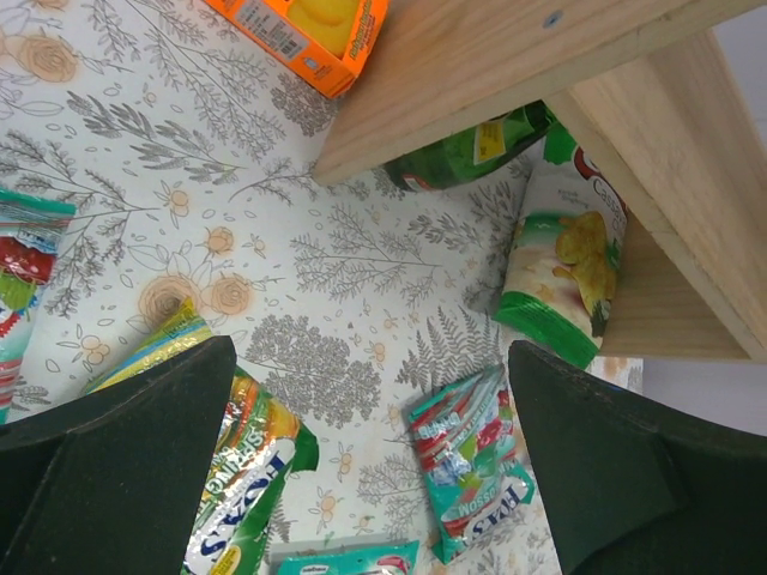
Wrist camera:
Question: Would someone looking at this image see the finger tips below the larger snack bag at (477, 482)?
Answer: No.

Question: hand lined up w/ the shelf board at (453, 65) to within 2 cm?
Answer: No.

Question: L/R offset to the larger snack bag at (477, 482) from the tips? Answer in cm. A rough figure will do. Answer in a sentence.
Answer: The lateral shift required before the jaws line up with the larger snack bag at (477, 482) is 10 cm right.

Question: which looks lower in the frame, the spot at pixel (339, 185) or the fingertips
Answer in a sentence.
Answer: The fingertips are lower in the frame.

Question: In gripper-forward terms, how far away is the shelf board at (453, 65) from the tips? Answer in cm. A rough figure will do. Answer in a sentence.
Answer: Looking down the gripper's axis, the fingertips are behind the shelf board at (453, 65) by 20 cm.

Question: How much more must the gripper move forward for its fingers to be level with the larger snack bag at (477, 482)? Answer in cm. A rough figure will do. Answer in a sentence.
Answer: The larger snack bag at (477, 482) lies ahead of the gripper tips, along the gripper axis, by 6 cm.

